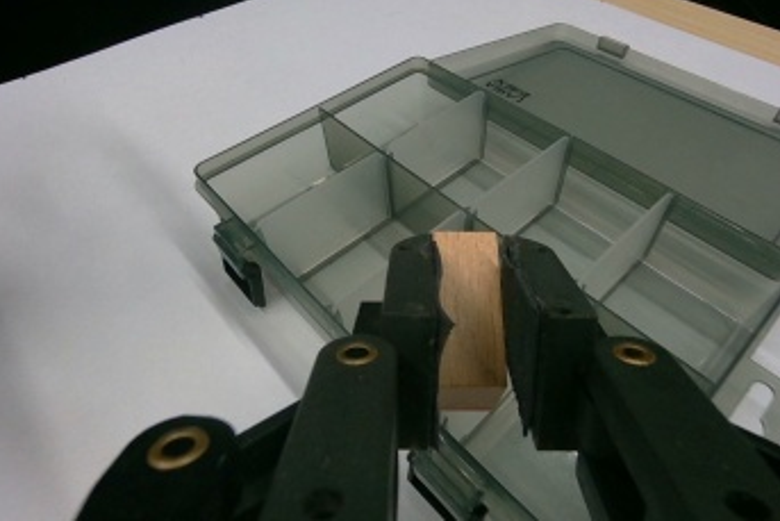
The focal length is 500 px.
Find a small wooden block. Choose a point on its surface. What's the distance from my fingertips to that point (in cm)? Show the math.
Where the fingertips would meet: at (465, 276), depth ~ 11.2 cm
Small wooden block: at (471, 356), depth ~ 9.1 cm
Forward = object depth - fingertip depth = 9.1 - 11.2 = -2.1 cm
Right of the fingertips ~ -0.1 cm
Down from the fingertips ~ 1.3 cm
Total distance = sqrt(forward**2 + right**2 + down**2) = sqrt((-2.1)**2 + (-0.1)**2 + 1.3**2) = 2.5 cm
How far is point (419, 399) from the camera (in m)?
0.071
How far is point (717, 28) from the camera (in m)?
0.374
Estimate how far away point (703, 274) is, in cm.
21.2
